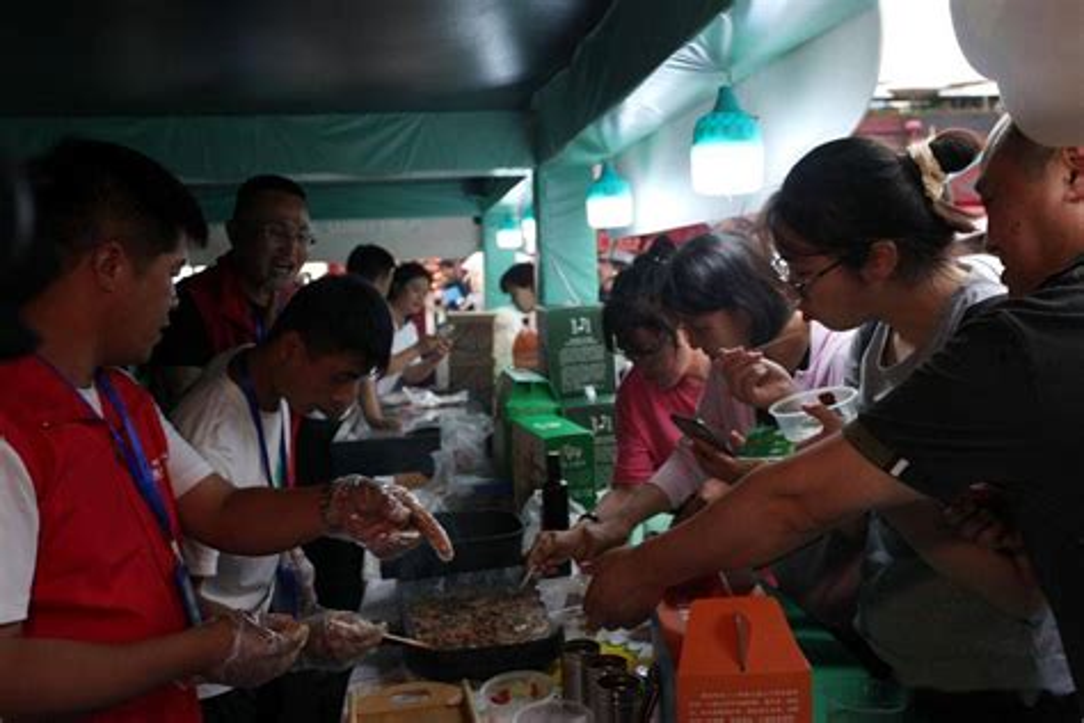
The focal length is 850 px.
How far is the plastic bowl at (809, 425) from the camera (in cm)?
162.3
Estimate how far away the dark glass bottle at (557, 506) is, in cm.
229.3
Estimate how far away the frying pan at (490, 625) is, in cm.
158.3
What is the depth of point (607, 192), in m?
4.582
